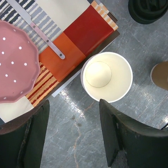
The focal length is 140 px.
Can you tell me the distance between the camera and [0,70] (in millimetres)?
328

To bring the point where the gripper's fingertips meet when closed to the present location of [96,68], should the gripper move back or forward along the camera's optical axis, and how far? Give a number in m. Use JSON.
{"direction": "forward", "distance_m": 0.175}

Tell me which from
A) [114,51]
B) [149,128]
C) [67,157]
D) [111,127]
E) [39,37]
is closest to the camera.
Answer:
[149,128]

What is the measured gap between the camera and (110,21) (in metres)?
0.332

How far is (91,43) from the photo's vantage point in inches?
13.35

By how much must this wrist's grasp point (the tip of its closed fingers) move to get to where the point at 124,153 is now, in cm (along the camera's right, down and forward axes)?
(3.3, 1.9, -7.4)

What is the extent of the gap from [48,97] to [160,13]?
1.089ft

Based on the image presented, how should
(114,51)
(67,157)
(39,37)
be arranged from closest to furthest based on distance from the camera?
(39,37)
(114,51)
(67,157)

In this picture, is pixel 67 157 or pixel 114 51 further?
pixel 67 157

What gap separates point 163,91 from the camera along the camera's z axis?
1.232ft

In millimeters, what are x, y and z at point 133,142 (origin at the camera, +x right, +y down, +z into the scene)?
(22, 27, 64)

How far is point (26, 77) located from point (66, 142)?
20.6 cm

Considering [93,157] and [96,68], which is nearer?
[96,68]

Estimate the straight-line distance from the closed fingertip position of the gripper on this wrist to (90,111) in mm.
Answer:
228

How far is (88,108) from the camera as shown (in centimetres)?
36.7

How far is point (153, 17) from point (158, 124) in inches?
10.85

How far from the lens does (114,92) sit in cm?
27.2

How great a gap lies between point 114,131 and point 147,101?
0.321 meters

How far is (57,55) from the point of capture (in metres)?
0.339

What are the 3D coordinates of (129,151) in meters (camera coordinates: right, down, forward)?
(0.022, 0.033, 0.068)

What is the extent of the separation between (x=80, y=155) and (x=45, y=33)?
0.339 m

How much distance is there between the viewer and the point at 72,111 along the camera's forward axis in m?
0.365

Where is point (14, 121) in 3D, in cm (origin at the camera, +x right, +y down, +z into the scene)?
(-4.4, 2.4, 8.4)

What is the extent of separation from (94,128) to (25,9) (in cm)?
35.1

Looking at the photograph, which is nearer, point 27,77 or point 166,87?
point 166,87

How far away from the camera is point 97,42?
34.0 cm

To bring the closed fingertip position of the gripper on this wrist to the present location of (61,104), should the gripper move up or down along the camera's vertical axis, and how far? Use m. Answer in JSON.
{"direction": "down", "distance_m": 0.034}
